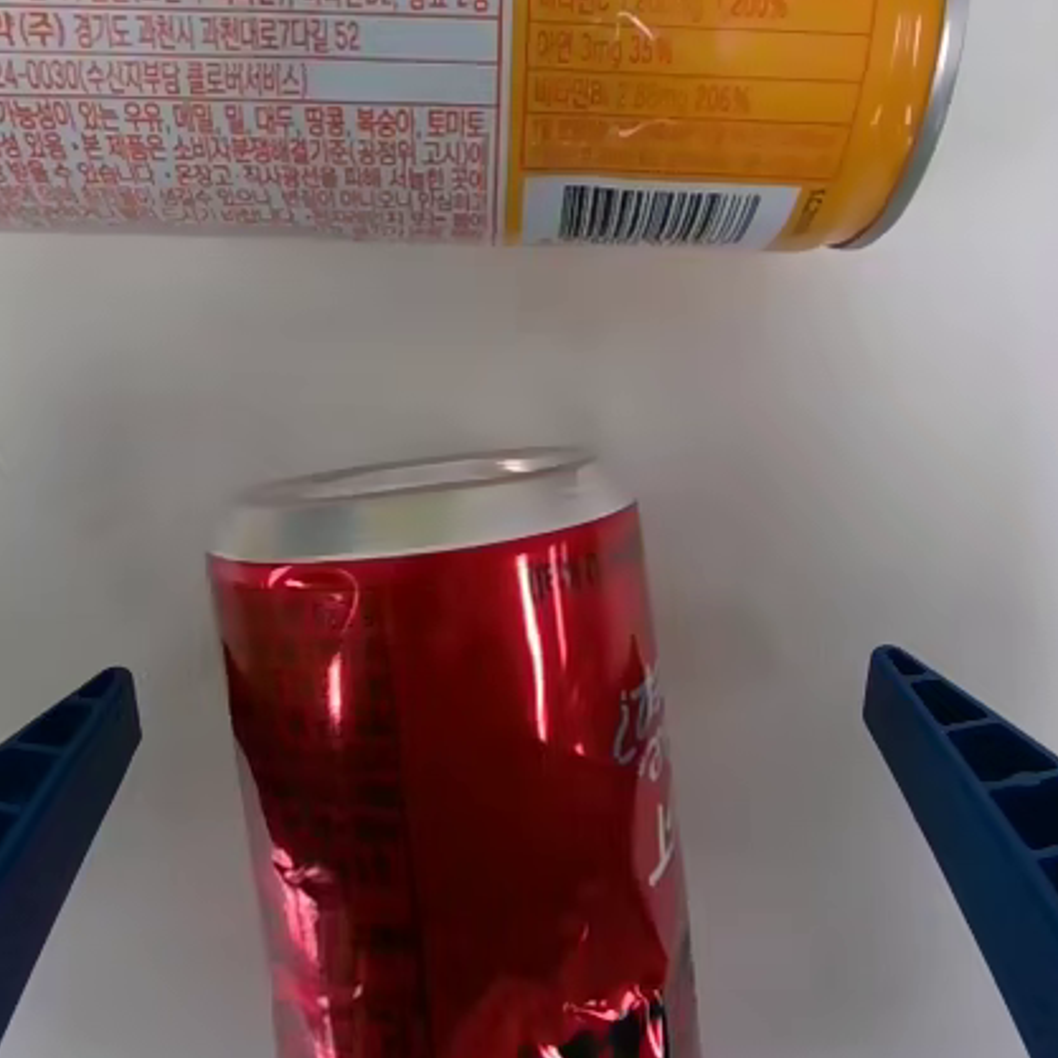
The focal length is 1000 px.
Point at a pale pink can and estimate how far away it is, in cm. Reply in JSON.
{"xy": [407, 19], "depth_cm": 9.7}
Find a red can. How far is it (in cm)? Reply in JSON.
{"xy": [470, 828], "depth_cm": 10.0}
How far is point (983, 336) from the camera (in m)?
0.153
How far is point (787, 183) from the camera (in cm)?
10.8
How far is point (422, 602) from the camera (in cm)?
9.9
